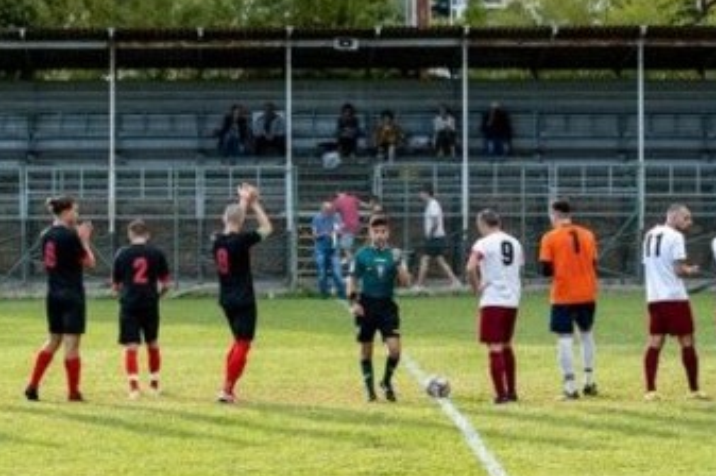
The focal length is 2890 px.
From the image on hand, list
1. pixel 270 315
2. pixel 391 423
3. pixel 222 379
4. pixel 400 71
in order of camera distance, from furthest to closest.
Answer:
pixel 400 71 > pixel 270 315 > pixel 222 379 > pixel 391 423

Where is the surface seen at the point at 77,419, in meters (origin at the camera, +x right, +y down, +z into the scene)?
(-2.39, 1.55, 24.58)

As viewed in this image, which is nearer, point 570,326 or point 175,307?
point 570,326

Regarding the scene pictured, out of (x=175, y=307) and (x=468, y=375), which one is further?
(x=175, y=307)

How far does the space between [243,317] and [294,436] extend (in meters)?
3.14

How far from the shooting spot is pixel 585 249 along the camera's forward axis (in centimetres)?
2641

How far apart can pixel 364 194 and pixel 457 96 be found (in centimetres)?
622

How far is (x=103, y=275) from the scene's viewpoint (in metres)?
50.2

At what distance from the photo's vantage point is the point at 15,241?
51168 mm

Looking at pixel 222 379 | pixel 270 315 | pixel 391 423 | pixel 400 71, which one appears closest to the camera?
pixel 391 423

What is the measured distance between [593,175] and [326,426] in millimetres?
30901

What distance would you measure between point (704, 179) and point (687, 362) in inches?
1080

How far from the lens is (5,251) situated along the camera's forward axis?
2017 inches

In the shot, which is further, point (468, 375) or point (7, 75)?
point (7, 75)

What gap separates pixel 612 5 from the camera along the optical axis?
71927 mm

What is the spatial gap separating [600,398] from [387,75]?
34.6 metres

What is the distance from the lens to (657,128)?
190 feet

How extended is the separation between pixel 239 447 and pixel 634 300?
943 inches

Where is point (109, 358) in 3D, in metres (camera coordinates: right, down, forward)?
(-2.78, 1.34, 32.30)

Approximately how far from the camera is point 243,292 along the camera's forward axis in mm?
25979

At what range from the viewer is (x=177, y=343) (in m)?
35.4

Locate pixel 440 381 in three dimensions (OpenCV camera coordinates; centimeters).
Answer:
(75, 131, 2631)

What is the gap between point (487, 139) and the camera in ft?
183
